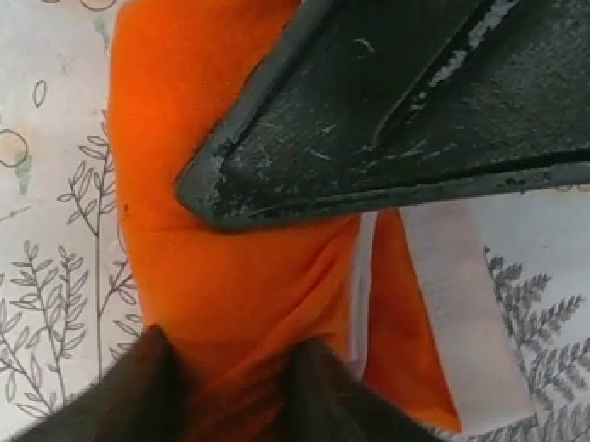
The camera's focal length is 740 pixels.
* **the surface at (68, 216) vs the surface at (495, 181) nearer camera:** the surface at (495, 181)
* **direct distance the surface at (14, 405)–the surface at (323, 225):** 9.6 cm
* **lens-to-surface at (14, 405) distance:** 17.6 cm
* **depth to the surface at (323, 225):** 13.6 cm
* **the surface at (228, 41) z-depth:** 13.1 cm
